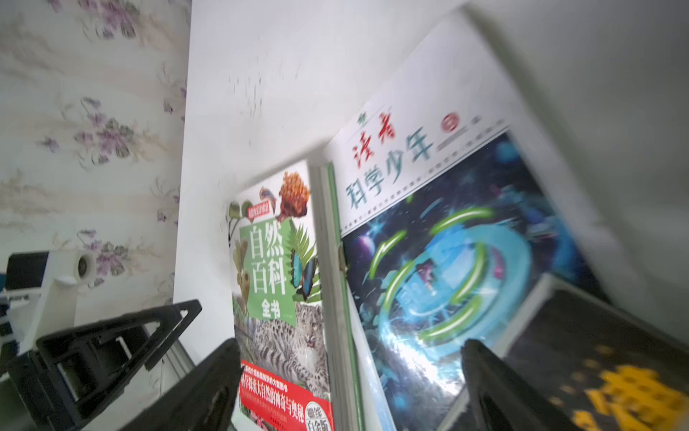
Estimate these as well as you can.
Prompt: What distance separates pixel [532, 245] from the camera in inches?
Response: 5.3 in.

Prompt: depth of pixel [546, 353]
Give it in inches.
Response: 4.4 in.

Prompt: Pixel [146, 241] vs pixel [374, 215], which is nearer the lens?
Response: Pixel [374, 215].

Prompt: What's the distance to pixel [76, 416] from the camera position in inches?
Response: 6.6 in.

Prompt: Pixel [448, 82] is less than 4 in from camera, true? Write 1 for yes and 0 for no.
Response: 0

